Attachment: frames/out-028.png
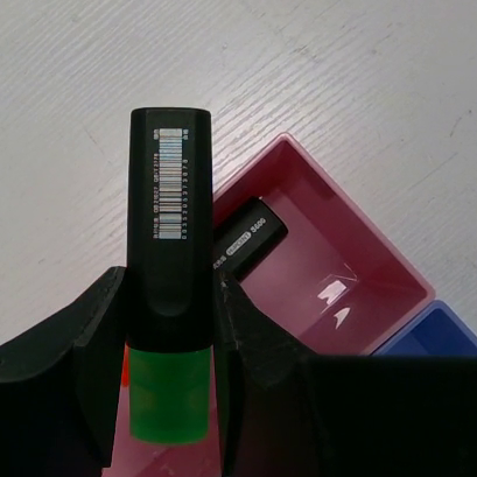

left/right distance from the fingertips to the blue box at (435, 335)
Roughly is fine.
4 inches to the right
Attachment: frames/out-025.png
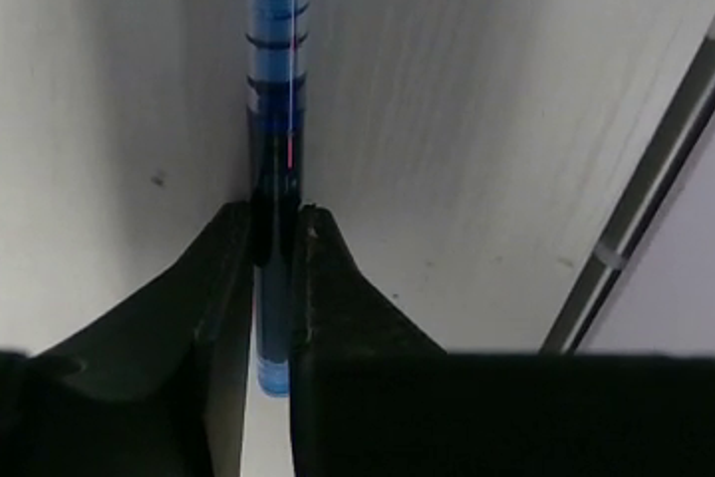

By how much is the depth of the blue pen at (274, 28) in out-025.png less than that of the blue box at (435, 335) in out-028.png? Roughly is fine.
2 inches
